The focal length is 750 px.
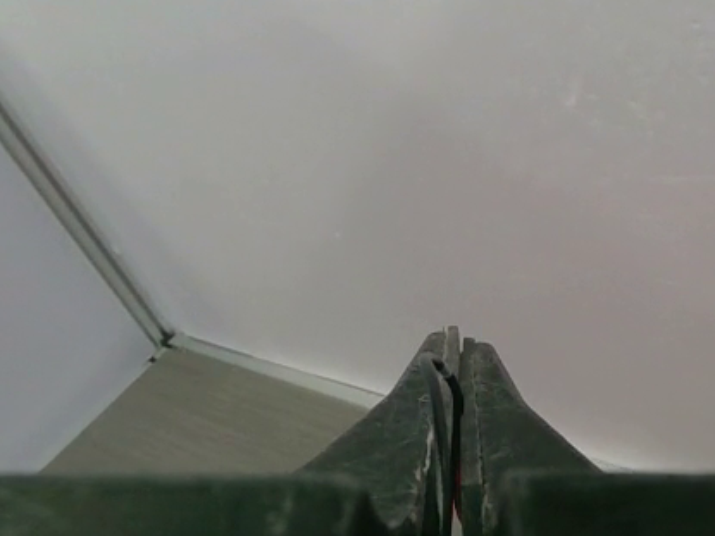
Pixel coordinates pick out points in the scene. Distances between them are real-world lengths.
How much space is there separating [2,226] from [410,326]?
1.861ft

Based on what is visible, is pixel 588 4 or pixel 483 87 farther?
pixel 483 87

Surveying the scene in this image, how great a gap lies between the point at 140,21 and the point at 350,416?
459 millimetres

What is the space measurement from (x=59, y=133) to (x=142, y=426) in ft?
1.220

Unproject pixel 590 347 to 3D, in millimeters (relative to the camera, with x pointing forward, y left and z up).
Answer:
(585, -190, -65)

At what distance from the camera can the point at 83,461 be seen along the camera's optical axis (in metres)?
1.008

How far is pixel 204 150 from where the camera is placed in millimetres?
759

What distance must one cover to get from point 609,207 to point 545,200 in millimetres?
49

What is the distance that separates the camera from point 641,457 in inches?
25.19

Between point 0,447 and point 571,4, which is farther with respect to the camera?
point 0,447

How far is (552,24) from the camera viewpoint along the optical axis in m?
0.422

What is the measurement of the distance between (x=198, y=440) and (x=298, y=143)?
1.446 feet

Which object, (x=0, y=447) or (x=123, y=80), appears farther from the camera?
(x=0, y=447)

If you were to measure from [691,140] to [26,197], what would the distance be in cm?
86.0

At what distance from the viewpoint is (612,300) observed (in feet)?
1.754

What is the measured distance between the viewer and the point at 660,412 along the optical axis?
0.584m

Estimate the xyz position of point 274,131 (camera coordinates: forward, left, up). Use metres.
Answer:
(0.662, 0.068, 0.117)

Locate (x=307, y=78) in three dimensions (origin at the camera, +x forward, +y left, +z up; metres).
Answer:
(0.590, 0.036, 0.147)

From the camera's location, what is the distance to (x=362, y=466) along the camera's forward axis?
8.4 centimetres

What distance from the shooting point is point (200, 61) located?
0.663 meters

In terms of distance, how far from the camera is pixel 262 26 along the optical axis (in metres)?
0.583

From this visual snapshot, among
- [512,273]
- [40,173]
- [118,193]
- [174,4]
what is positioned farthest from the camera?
[40,173]

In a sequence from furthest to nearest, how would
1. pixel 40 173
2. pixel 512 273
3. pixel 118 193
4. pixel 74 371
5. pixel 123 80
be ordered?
pixel 74 371 → pixel 40 173 → pixel 118 193 → pixel 123 80 → pixel 512 273
